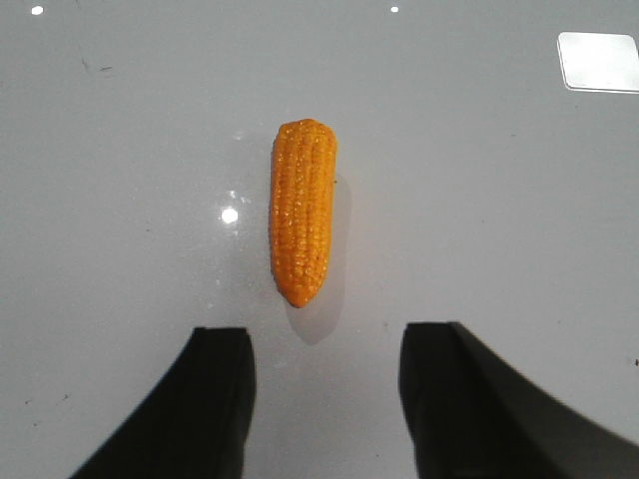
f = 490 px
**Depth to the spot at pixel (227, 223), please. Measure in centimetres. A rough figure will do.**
About 36 cm

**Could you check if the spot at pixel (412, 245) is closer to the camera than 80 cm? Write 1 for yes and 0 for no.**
1

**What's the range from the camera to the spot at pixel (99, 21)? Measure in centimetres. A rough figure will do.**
About 47 cm

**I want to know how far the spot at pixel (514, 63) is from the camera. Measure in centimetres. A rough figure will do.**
About 43 cm

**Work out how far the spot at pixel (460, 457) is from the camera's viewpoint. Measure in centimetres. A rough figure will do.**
About 8 cm

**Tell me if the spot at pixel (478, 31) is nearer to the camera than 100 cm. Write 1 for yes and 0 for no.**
1

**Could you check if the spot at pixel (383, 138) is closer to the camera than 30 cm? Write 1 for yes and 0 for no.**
0

